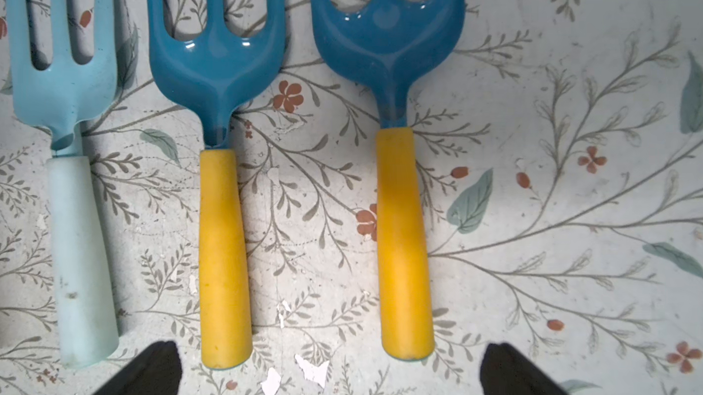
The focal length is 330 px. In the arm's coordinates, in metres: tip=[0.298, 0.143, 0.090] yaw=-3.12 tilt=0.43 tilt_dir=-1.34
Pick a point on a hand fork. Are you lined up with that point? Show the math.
Hand fork: pixel (383, 45)
Going straight down, the gripper lands at: (352, 264)
Gap right in the picture ≈ 0.014 m
Gap up in the picture ≈ 0.105 m
Picture right, in the arm's axes = (cos(yaw), sin(yaw)) = (cos(-3.12), sin(-3.12)) = (-1.000, -0.022)
Picture up, in the arm's axes = (-sin(yaw), cos(yaw)) = (0.022, -1.000)
Move = gap right * picture right + gap up * picture up = 0.014 * (-1.000, -0.022) + 0.105 * (0.022, -1.000) = (-0.012, -0.105) m
New position = tip + move = (0.298, 0.143) + (-0.012, -0.105) = (0.286, 0.038) m
Distance to move = sqrt((-0.012)^2 + (-0.105)^2) = 0.106 m
Lined up (within 0.02 m)? 0.106 >= 0.02, so no
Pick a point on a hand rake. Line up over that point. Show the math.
Hand rake: pixel (211, 72)
Going straight down, the gripper lands at: (352, 264)
Gap right in the picture ≈ -0.073 m
Gap up in the picture ≈ 0.095 m
Picture right, in the arm's axes = (cos(yaw), sin(yaw)) = (cos(-3.12), sin(-3.12)) = (-1.000, -0.022)
Picture up, in the arm's axes = (-sin(yaw), cos(yaw)) = (0.022, -1.000)
Move = gap right * picture right + gap up * picture up = -0.073 * (-1.000, -0.022) + 0.095 * (0.022, -1.000) = (0.075, -0.093) m
New position = tip + move = (0.298, 0.143) + (0.075, -0.093) = (0.373, 0.050) m
Distance to move = sqrt(0.075^2 + (-0.093)^2) = 0.119 m
Lined up before moving (within 0.02 m)? 0.119 >= 0.02, so no
